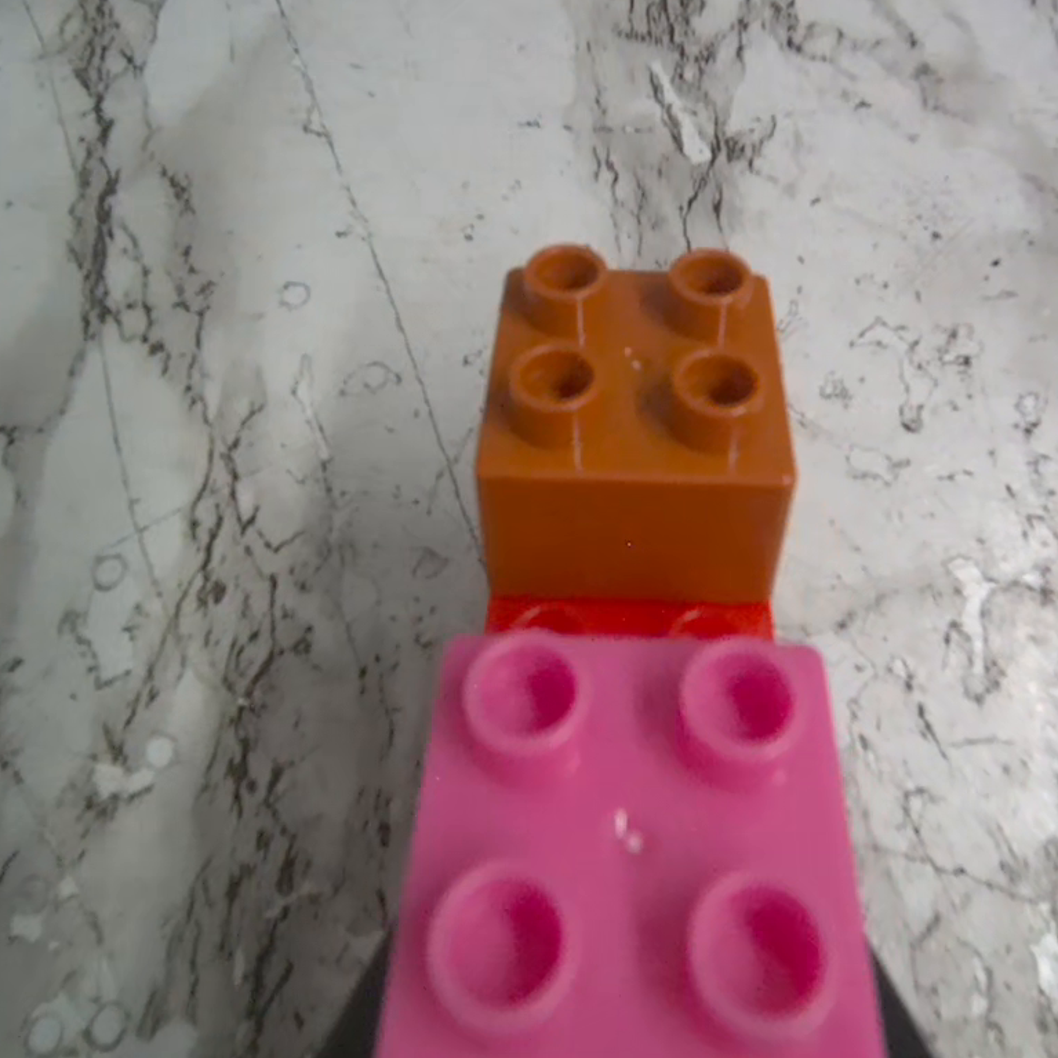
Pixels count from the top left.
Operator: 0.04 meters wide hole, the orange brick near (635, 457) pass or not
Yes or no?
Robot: yes
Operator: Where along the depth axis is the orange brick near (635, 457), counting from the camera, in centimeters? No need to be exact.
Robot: about 9 centimeters
